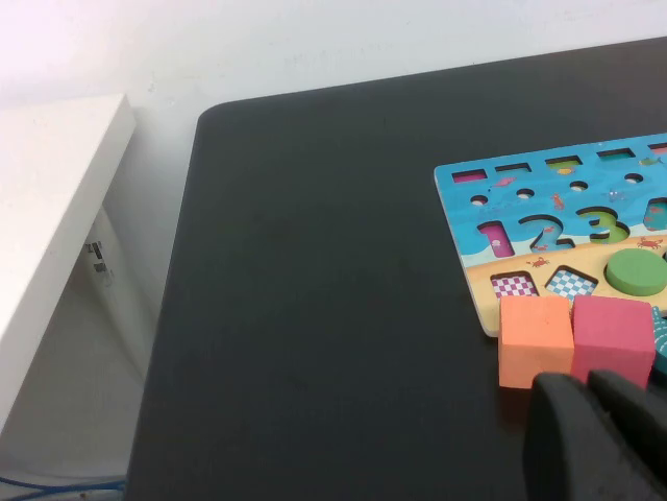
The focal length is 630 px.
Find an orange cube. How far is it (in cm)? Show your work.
Position in the image: (536, 343)
Edges: (499, 342), (572, 342)
Size in pixels = 572 - 499 = 73 px
Physical size: about 3.5 cm
Distance from the camera = focal length * physical size / size in pixels = 630 * 3.5 / 73 = 30.2 cm
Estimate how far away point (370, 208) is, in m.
0.467
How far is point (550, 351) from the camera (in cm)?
31.4
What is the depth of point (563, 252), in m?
0.404
